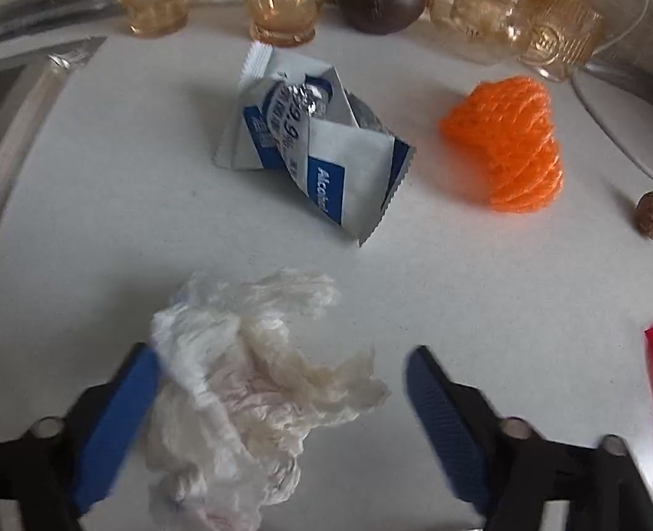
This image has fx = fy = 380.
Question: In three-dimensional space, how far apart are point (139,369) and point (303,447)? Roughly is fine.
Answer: Around 3 inches.

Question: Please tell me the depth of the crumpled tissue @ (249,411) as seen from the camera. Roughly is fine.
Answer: Estimated at 5 inches.

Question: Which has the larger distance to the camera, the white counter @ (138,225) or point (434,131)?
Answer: Point (434,131), it's more distant.

